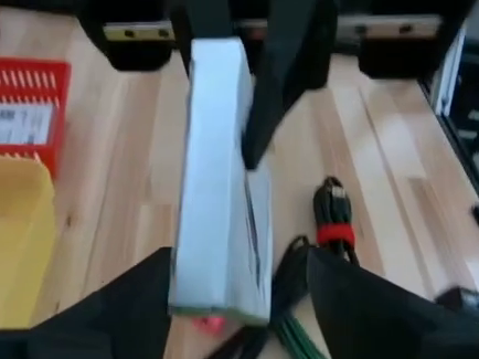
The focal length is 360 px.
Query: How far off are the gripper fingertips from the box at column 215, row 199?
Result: 24 mm from the fingertips.
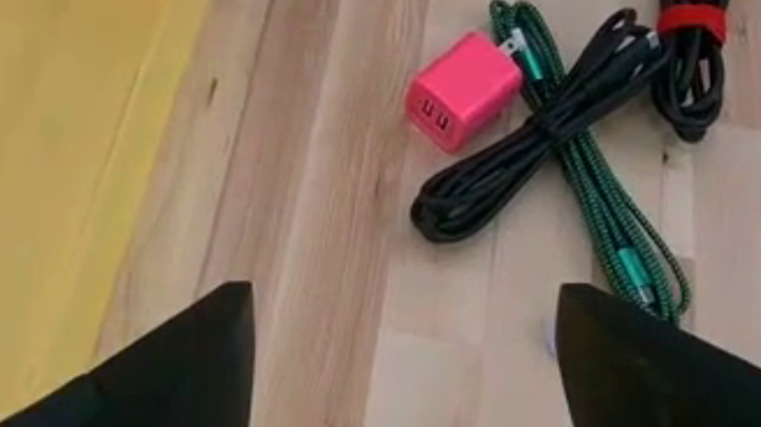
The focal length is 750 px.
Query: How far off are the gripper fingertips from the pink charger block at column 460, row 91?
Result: 228 mm from the fingertips.
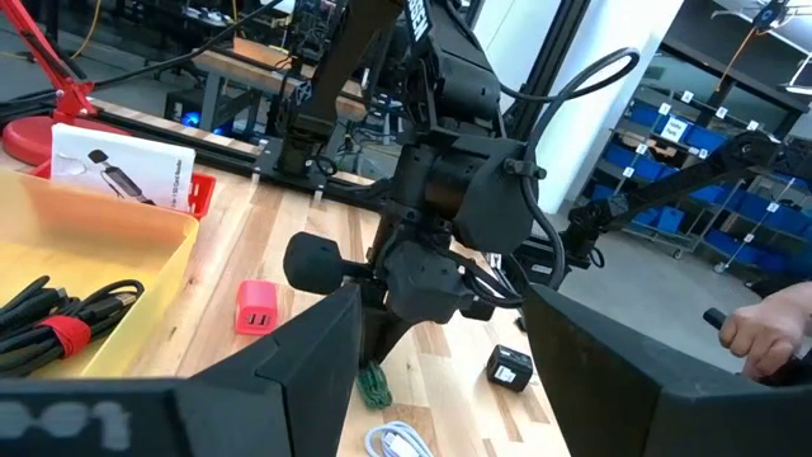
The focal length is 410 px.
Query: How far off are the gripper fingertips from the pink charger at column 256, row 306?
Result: 297 mm from the fingertips.
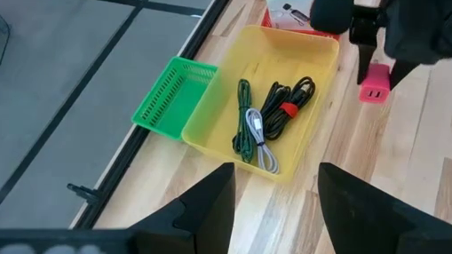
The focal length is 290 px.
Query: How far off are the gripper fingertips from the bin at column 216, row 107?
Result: 428 mm from the fingertips.
